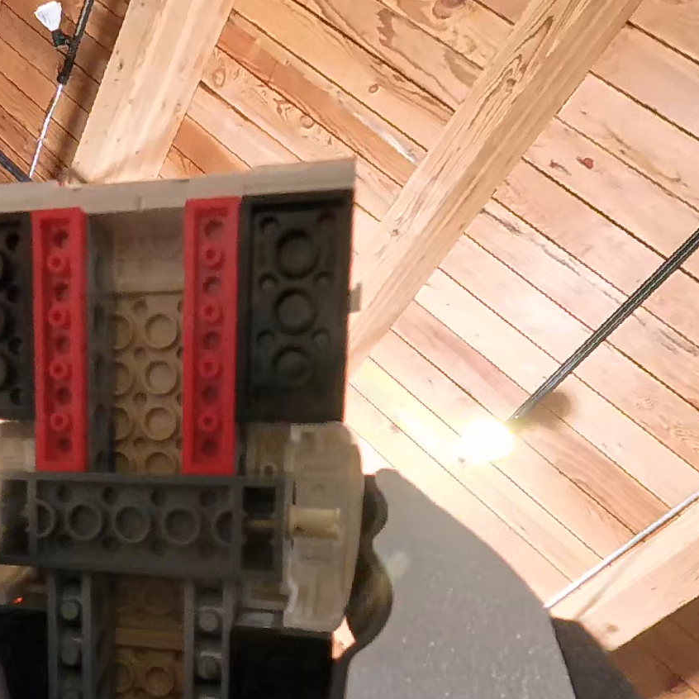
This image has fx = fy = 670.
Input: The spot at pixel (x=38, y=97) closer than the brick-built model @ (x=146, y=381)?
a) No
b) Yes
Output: a
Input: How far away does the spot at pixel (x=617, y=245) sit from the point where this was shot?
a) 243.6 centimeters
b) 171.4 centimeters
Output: a
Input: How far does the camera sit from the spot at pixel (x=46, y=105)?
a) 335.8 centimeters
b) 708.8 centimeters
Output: a
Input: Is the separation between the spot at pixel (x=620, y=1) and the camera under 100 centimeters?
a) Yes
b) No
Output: b
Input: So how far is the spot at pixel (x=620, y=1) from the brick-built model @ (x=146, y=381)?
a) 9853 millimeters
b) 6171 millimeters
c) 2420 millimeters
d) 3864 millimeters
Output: c
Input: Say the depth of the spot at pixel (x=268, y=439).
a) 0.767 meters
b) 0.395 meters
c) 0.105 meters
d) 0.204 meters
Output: c
